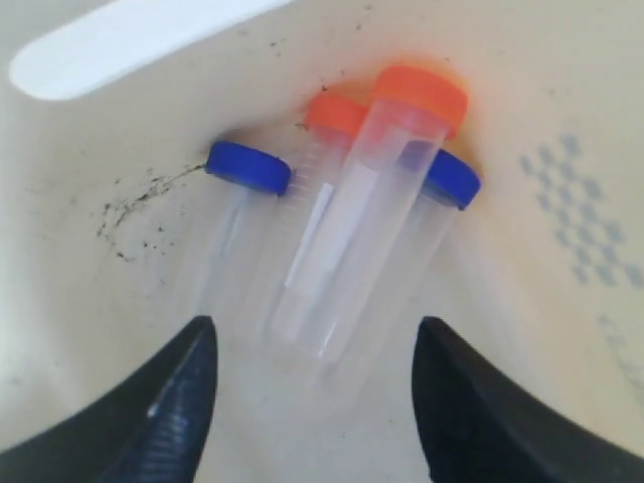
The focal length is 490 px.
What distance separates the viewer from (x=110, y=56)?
0.12m

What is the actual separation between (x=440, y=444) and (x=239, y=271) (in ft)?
0.43

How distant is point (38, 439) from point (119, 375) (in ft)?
0.46

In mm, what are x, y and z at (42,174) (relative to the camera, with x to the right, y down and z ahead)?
(-84, -14, 152)

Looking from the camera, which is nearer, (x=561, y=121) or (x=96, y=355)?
(x=561, y=121)

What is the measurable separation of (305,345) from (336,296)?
25 mm

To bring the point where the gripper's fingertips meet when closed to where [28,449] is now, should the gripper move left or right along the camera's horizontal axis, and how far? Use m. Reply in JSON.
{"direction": "left", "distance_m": 0.037}

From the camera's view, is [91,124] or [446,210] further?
[446,210]

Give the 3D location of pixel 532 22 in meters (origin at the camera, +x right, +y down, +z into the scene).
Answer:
(0.051, -0.048, 0.120)

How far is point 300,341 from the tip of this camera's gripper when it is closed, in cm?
9.7

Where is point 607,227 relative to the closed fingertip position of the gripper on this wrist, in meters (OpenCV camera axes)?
(0.078, -0.030, 0.015)

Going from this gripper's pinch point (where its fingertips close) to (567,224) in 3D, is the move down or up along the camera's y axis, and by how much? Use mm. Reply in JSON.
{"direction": "up", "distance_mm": 31}

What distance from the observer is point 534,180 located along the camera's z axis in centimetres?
15.8

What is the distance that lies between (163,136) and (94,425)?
12.3 cm

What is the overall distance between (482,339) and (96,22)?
7.23 inches

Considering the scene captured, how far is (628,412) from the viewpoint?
0.17 metres

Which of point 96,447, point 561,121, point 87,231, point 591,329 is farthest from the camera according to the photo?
point 87,231

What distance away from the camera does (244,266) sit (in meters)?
0.22

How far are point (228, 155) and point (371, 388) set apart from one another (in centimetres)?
11.5

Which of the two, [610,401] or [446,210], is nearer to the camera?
[610,401]

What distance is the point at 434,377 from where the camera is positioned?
10.3 centimetres

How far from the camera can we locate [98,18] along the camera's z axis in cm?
10.8

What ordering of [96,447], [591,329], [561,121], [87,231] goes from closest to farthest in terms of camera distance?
[96,447], [561,121], [591,329], [87,231]

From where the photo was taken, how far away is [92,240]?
0.20 m

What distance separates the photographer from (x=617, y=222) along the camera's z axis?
130mm

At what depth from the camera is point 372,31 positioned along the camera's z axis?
0.512ft

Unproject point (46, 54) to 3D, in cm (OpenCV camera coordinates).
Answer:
(-6.1, -3.7, 11.2)
